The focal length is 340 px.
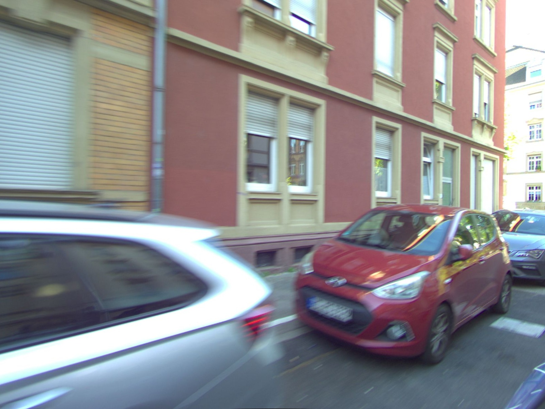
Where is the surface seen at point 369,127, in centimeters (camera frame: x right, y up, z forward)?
(259, 199, 901)

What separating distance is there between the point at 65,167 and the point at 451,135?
1226cm

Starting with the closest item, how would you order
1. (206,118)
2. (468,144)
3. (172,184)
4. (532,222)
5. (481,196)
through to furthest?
(172,184)
(206,118)
(532,222)
(468,144)
(481,196)

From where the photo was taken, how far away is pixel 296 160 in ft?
27.3

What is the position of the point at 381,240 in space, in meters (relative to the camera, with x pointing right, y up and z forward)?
(1.72, -0.55, 5.34)

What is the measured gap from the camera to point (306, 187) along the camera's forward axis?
7.85 m

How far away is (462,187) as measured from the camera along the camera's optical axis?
13.0 metres

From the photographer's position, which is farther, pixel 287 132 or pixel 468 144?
pixel 468 144

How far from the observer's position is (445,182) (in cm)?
1300

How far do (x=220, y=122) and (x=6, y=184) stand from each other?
3.25m

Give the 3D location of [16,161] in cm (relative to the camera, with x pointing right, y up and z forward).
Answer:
(-329, 54, 436)

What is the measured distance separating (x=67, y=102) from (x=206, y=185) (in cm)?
235

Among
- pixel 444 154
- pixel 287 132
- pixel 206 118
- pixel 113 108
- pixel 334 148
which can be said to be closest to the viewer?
pixel 113 108

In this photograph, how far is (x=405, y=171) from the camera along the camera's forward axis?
1026 centimetres

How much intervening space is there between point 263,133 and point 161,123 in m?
2.30

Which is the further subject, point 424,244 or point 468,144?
point 468,144

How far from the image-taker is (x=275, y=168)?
7.22 m

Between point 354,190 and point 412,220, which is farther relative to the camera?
point 354,190

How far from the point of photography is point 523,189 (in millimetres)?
36524

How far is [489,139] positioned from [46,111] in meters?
16.1

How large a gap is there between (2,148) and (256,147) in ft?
22.5

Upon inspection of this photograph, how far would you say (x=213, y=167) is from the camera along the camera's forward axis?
5.98 m

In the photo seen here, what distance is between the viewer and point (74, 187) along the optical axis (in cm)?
459
